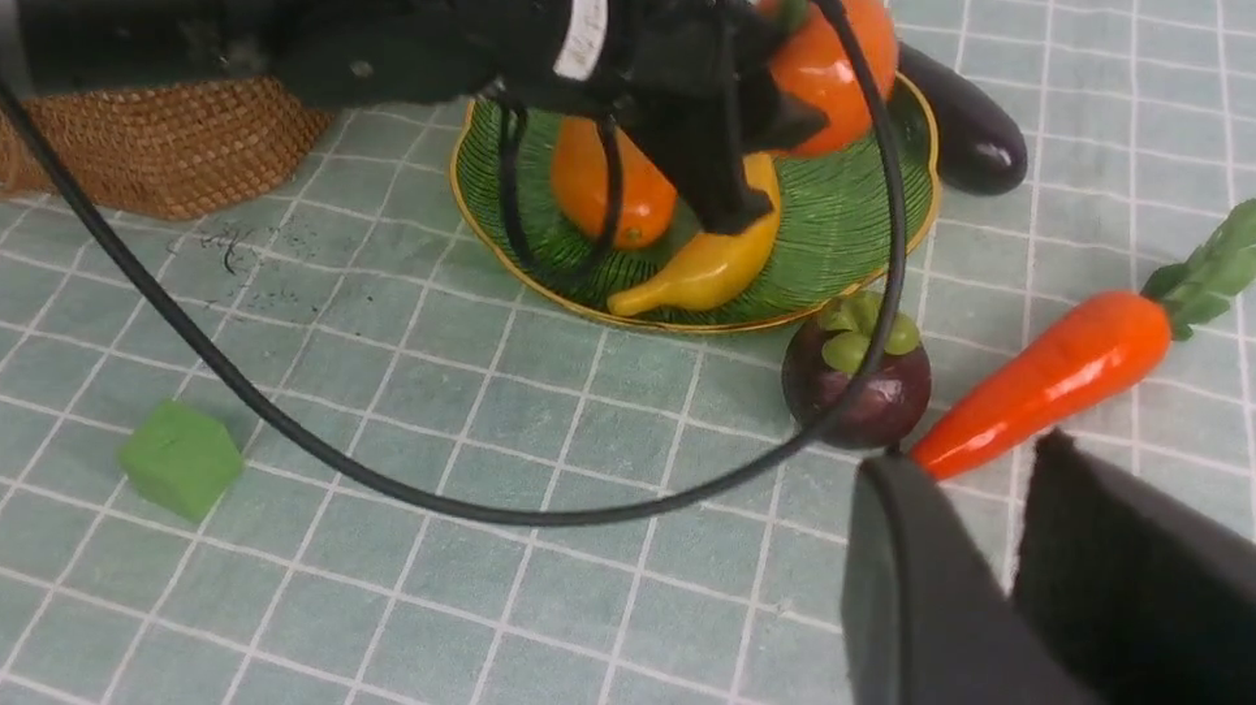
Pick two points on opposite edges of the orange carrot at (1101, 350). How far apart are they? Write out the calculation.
Actual size ~ 4.0 cm
Edge pixels: (1074, 309), (1126, 388)
Size in pixels = sqrt((1126 - 1074)**2 + (388 - 309)**2) = 95 px
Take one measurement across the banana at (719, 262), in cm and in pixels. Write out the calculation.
Actual size ~ 3.6 cm
Edge pixels: (693, 237), (745, 287)
Size in pixels = sqrt((745 - 693)**2 + (287 - 237)**2) = 72 px
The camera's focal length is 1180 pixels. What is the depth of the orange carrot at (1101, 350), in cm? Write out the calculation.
Depth = focal length * actual size / size in pixels = 1180 * 4.0 / 95 = 49.7 cm
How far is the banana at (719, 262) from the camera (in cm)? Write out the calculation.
Depth = focal length * actual size / size in pixels = 1180 * 3.6 / 72 = 59.0 cm
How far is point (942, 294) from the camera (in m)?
0.590
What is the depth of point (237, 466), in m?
0.542
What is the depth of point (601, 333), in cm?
58.7
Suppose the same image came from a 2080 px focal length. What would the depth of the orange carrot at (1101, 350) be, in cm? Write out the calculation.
Depth = focal length * actual size / size in pixels = 2080 * 4.0 / 95 = 87.6 cm
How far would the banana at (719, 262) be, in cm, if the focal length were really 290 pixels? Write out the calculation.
Depth = focal length * actual size / size in pixels = 290 * 3.6 / 72 = 14.5 cm
